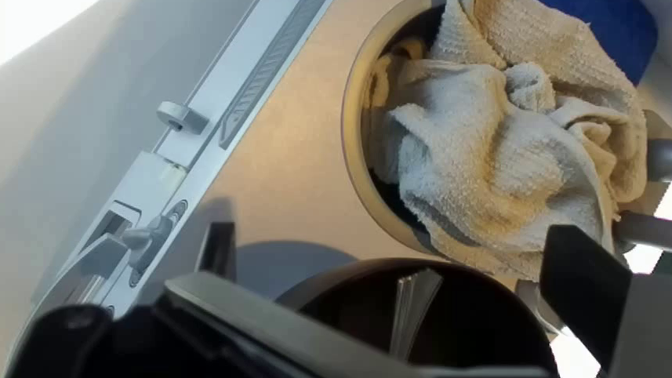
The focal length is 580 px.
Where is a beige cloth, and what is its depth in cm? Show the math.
Location: (510, 148)
Edges: (442, 251), (576, 19)
Span in the image = √((576 - 442)² + (251 - 19)²) = 268 px
Real span ≈ 15.1 cm
Depth = focal length · real span / span in the image = 580 · 15.1 / 268 = 32.7 cm
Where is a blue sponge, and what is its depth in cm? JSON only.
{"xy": [607, 7], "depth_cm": 34.4}
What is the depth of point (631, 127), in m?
0.329
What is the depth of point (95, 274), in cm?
38.9
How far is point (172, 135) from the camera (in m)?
0.528
